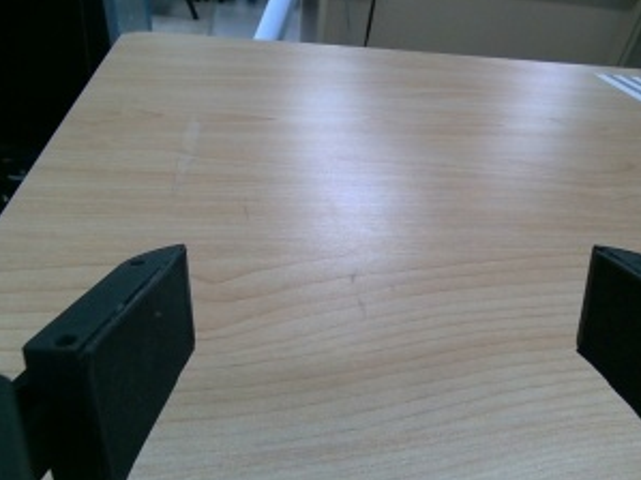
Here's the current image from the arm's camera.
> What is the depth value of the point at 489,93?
Close to 408 millimeters.
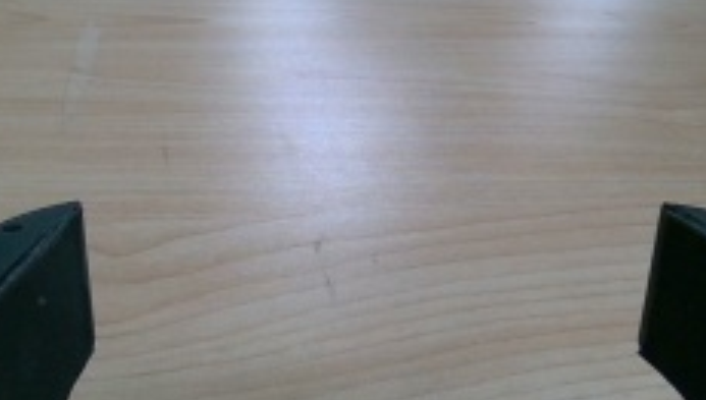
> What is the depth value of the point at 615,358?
Close to 180 millimeters.
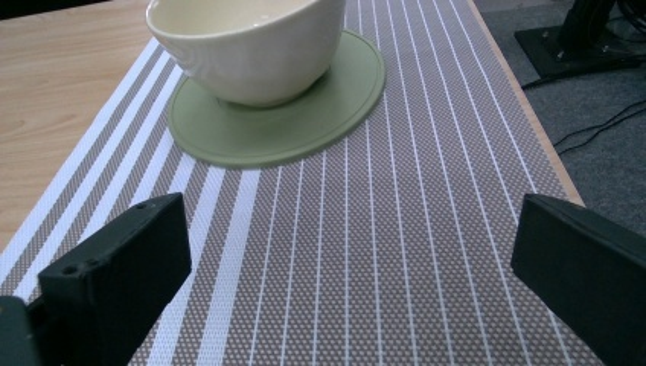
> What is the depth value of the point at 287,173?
Close to 191 millimeters.
